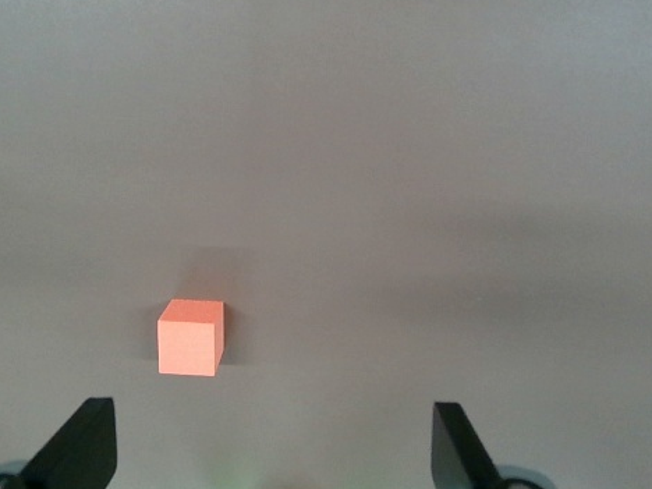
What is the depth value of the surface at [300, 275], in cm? 61.9 cm
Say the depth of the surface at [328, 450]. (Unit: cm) 69.6 cm
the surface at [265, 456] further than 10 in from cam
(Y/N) Y
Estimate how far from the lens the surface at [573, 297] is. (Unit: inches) 25.1 in
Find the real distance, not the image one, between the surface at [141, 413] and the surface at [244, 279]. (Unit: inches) 8.8 in
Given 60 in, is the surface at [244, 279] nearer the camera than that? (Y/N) Y
